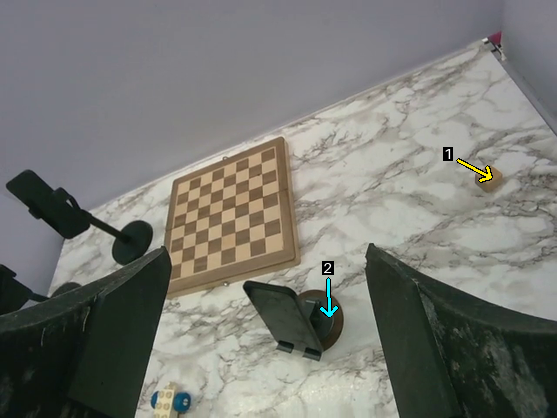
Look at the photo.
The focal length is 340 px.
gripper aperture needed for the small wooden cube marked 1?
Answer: 0.036m
